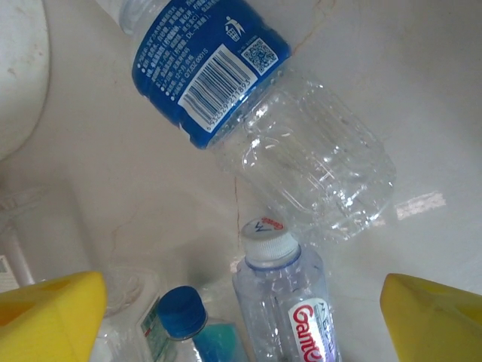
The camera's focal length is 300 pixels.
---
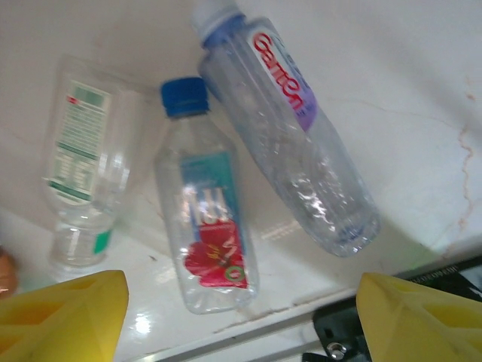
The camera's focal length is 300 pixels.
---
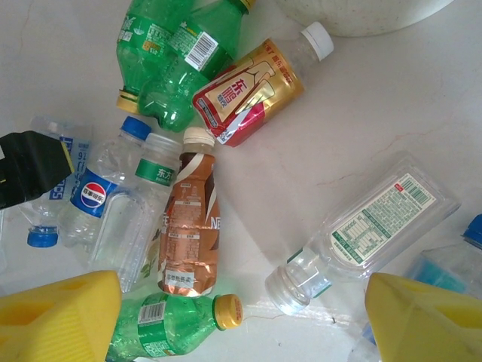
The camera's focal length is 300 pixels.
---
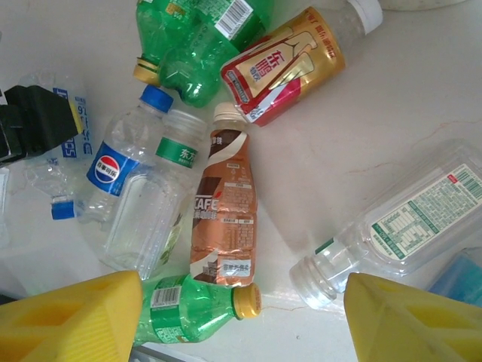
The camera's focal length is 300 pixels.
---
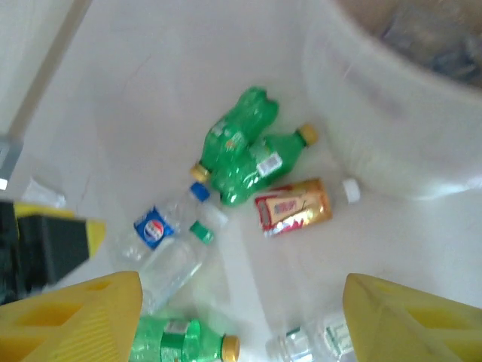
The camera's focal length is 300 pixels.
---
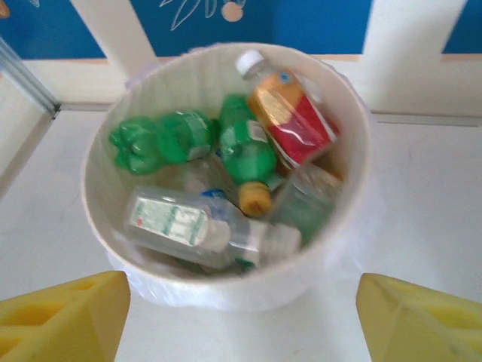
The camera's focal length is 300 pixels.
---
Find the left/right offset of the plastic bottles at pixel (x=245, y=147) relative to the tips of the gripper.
About 0.002 m right.
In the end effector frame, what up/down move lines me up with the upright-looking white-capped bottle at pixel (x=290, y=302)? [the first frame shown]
Shift 0.055 m down to line up.
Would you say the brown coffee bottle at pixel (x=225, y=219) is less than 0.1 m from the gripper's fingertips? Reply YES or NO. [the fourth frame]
NO.
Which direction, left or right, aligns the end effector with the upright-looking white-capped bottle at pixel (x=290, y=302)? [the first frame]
Right, as far as I can tell.
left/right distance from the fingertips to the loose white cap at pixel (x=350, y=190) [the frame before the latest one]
Just about 0.134 m right.
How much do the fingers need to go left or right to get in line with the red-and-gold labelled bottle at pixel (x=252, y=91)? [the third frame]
About 0.008 m right, I think.
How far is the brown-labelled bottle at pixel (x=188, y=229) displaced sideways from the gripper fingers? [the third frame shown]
Around 0.050 m left.
